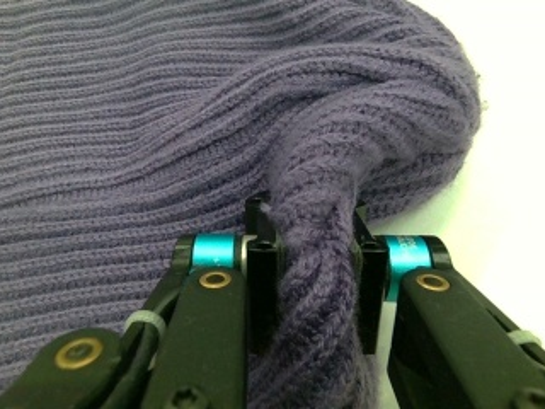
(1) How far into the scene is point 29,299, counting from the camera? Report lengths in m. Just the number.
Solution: 0.085
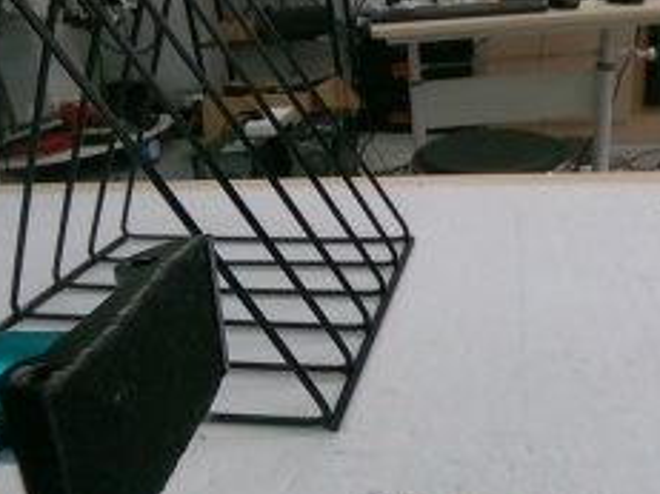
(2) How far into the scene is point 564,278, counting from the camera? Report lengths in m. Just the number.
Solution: 0.303
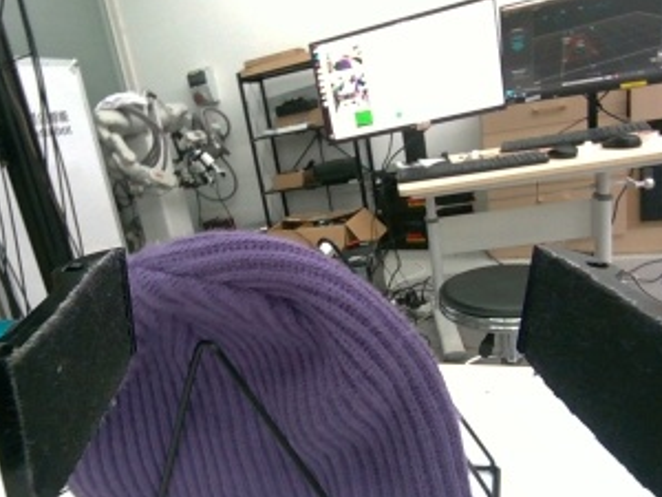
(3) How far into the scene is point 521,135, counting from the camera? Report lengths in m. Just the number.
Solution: 2.414
